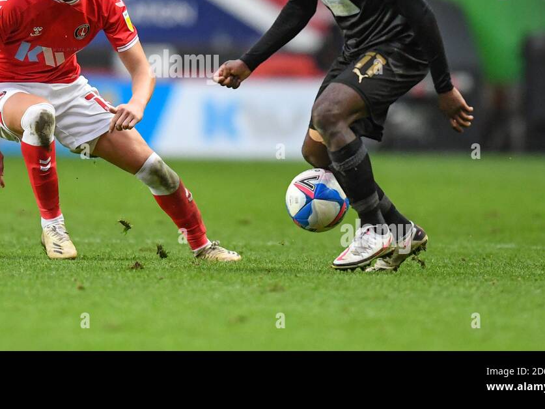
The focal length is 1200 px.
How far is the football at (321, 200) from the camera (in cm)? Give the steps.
Opposite edges: (285, 201), (348, 201)
Real span ≈ 30.5 cm
Span in pixels = 348 - 285 = 63 px
Distance = focal length * real span / span in pixels = 1200 * 30.5 / 63 = 581.0 cm
